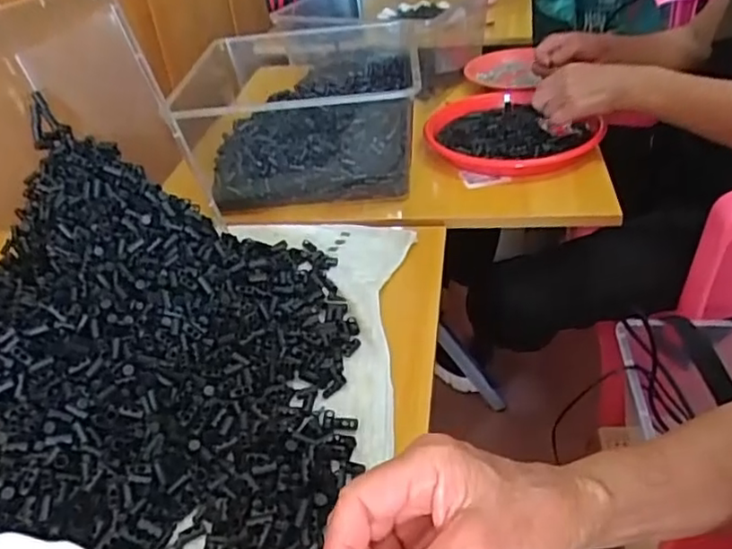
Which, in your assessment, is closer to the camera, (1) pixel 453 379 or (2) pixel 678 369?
(2) pixel 678 369

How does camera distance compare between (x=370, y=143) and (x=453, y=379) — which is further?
(x=453, y=379)

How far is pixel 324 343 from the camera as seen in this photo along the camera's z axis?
57.5cm

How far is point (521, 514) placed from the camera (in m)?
0.29

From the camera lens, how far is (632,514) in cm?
33.1

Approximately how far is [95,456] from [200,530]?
0.10 metres

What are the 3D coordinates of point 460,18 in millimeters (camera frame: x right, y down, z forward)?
(192, -520, 1298)

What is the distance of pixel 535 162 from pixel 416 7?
93.1cm

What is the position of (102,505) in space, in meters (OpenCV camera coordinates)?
(-0.181, 0.159, 0.448)

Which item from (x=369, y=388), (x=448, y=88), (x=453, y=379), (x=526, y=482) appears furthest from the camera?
(x=453, y=379)

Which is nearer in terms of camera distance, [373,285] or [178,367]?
[178,367]

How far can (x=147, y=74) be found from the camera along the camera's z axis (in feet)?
1.97

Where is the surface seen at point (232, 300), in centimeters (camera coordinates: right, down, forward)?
(-12.2, 2.3, 59.2)

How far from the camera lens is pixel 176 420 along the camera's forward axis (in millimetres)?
513

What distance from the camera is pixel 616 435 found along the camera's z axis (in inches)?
31.44

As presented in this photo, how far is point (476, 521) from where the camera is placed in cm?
28.3

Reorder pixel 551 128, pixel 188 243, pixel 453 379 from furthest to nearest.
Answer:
pixel 453 379
pixel 551 128
pixel 188 243

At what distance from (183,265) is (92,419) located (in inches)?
6.48

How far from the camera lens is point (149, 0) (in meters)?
1.45

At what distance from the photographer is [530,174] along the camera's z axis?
31.49 inches

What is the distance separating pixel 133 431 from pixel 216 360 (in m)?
0.09

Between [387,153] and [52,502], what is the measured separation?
0.50m

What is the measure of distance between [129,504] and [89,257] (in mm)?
248
